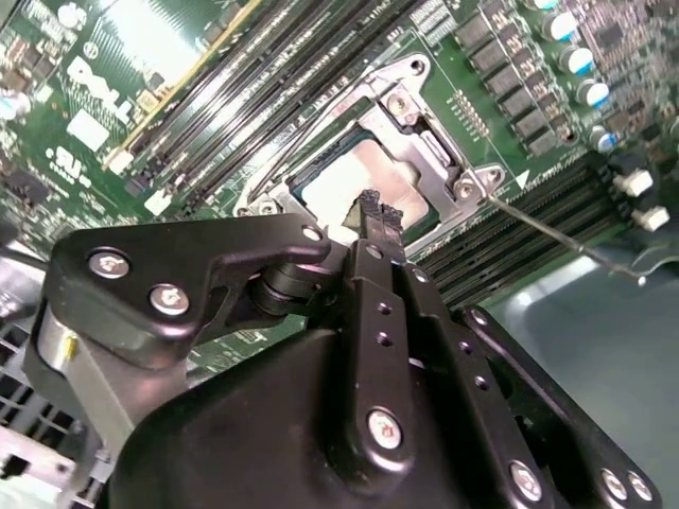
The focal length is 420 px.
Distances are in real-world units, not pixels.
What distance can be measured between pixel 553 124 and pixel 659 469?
124 millimetres

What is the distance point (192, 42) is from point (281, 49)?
0.033 m

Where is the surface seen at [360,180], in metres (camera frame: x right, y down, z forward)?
(0.009, -0.029, 0.171)

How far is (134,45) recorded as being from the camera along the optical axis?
0.152 meters

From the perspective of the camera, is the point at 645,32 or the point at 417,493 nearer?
the point at 417,493

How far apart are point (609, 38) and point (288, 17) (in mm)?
114

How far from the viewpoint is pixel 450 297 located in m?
0.212

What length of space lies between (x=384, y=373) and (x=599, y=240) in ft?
0.545

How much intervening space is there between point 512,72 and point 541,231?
7.4cm

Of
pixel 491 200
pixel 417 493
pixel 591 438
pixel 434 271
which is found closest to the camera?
pixel 417 493

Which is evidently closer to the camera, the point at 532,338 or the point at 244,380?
the point at 244,380

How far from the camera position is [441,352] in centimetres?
9.0

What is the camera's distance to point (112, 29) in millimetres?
149

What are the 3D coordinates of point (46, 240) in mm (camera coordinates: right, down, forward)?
(-140, -6, 200)

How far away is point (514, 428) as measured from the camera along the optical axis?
0.245ft

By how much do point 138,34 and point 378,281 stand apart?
12.6 cm

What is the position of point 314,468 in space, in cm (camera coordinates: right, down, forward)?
(-0.3, 3.1, 6.0)

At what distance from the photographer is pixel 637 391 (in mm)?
149

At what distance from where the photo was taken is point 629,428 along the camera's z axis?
0.143 meters

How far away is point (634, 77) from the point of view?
0.508 feet

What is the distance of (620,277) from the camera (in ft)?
0.602

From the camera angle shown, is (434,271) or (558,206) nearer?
(558,206)

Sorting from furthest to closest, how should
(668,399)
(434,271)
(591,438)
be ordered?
(434,271) → (668,399) → (591,438)
